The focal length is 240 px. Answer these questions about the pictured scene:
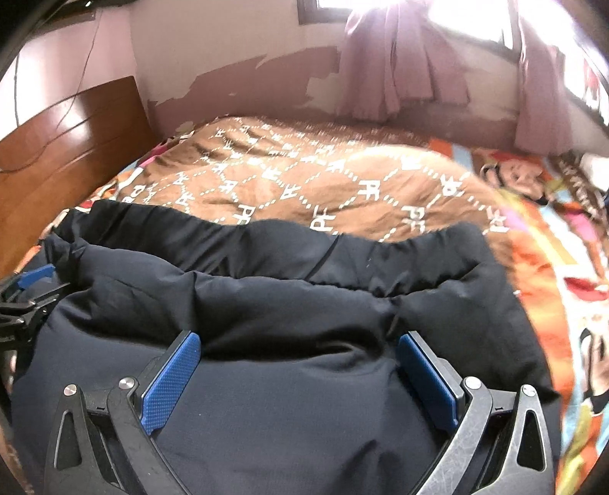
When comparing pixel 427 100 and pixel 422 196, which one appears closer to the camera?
pixel 422 196

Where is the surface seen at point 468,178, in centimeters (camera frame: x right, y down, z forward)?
(21.5, -9.5, 24.7)

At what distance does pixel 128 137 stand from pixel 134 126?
0.244 ft

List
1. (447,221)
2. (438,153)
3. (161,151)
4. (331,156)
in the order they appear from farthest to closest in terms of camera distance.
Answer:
1. (161,151)
2. (438,153)
3. (331,156)
4. (447,221)

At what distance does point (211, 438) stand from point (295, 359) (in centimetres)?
5.2

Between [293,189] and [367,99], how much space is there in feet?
1.986

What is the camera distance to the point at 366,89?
651 millimetres

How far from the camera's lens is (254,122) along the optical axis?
25.83 inches

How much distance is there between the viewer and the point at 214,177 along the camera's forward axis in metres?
0.368

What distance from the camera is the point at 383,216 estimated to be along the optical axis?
25.1 centimetres

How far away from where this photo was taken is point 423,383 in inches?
2.89

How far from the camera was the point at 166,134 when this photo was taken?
101.4 cm

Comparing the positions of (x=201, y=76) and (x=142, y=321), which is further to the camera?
(x=201, y=76)

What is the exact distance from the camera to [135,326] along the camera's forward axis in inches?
3.73

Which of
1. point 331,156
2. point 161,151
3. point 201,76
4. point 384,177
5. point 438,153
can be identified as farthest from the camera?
point 201,76

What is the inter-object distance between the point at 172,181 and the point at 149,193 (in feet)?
0.172

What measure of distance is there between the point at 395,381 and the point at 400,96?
83.0cm

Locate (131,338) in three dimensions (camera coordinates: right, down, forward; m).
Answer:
(-0.094, 0.047, 0.095)

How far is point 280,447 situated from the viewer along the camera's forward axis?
6.2 cm

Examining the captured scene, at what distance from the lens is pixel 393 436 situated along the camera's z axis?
6.2 centimetres

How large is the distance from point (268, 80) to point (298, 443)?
1.046m

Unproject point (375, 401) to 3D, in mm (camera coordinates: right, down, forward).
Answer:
(30, 62, 79)

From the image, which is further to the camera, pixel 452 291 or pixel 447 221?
pixel 447 221
